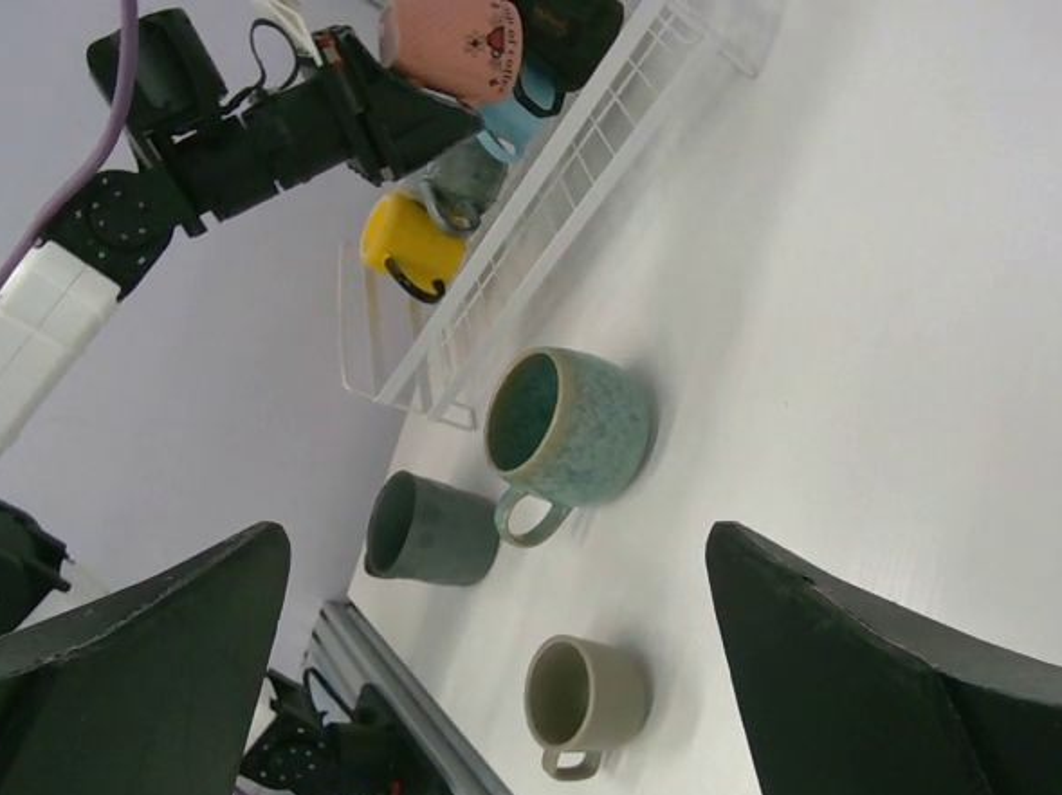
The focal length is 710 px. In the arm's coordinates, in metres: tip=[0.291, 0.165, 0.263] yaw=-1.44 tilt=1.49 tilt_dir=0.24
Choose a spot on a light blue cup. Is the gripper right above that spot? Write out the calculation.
Light blue cup: at (572, 419)
Going straight down, the gripper lands at: (1014, 692)
Offset right in the image ≈ -0.162 m
Offset up in the image ≈ 0.187 m
Image right, in the arm's axes = (cos(yaw), sin(yaw)) = (cos(-1.44), sin(-1.44)) = (0.130, -0.991)
Image up, in the arm's axes = (-sin(yaw), cos(yaw)) = (0.991, 0.130)
Move = offset right · image right + offset up · image up = -0.162 · (0.130, -0.991) + 0.187 · (0.991, 0.130) = (0.164, 0.185) m
Target = tip + move = (0.291, 0.165) + (0.164, 0.185) = (0.455, 0.350) m
Length of the move = √(0.164² + 0.185²) = 0.247 m
Lined up (within 0.02 m)? 0.247 ≥ 0.02, so no
